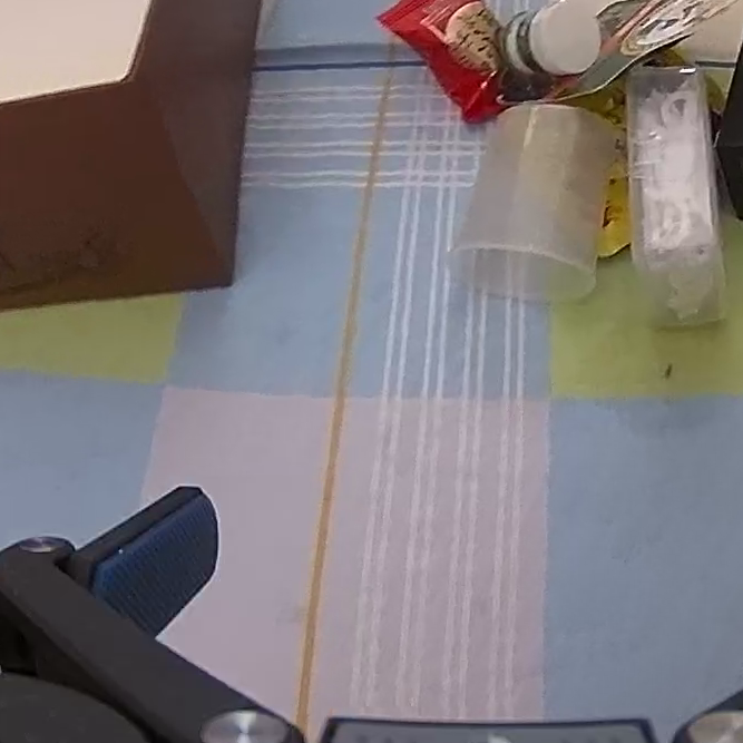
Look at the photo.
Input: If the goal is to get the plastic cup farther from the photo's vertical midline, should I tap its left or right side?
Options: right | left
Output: left
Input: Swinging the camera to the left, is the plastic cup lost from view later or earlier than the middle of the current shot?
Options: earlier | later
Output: earlier
